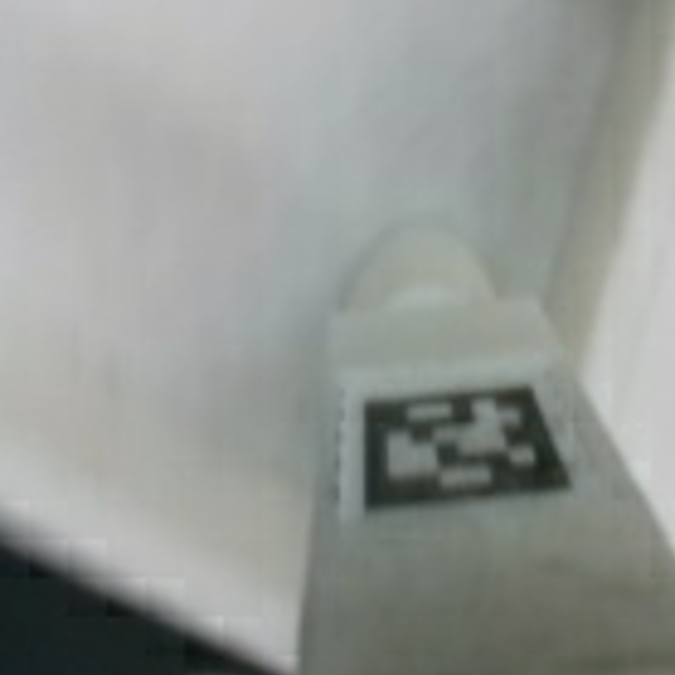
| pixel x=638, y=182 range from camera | 4.2 inches |
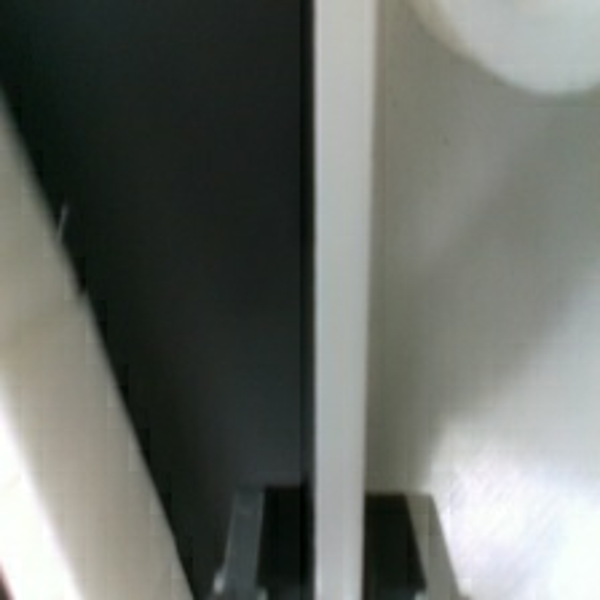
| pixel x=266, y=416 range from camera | 4.6 inches |
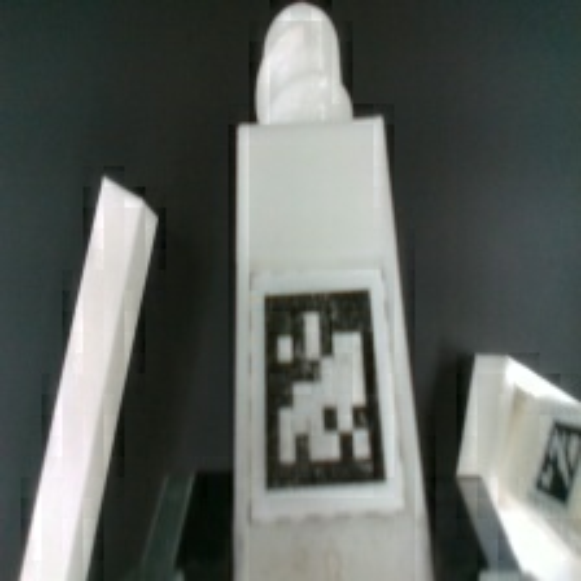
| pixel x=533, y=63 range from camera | 10.1 inches |
